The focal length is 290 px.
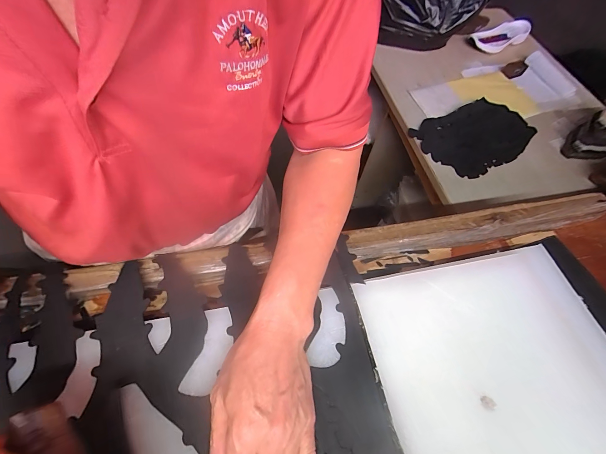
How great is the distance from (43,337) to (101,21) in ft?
1.023

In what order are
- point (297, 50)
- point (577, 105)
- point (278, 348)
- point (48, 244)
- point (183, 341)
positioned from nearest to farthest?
point (297, 50) → point (278, 348) → point (183, 341) → point (48, 244) → point (577, 105)

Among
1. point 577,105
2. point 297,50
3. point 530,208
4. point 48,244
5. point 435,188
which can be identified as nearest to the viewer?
point 297,50

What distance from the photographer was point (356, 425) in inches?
10.49

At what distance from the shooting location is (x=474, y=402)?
28.7 cm

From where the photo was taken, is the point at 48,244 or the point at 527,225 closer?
the point at 48,244

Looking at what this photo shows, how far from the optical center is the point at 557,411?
0.916ft

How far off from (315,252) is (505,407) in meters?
0.241

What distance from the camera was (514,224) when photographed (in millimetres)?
417

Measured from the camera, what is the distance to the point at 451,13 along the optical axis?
87.6 centimetres

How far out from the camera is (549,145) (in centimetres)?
84.4

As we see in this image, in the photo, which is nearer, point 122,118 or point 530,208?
point 122,118

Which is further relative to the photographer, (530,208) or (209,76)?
(530,208)

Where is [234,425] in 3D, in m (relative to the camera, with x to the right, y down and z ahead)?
(-0.053, 0.152, 0.220)

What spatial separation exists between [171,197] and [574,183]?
3.165 ft

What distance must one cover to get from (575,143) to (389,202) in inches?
26.55

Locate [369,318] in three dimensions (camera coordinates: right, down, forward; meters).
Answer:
(0.073, 0.101, 0.316)

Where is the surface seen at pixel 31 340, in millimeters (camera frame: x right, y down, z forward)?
(-275, 115, 291)

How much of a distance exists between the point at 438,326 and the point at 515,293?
0.120 m

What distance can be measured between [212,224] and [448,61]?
1059mm

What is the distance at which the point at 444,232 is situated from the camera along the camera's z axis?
15.92 inches

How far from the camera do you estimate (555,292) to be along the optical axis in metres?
0.367

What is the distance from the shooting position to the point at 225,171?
0.281m
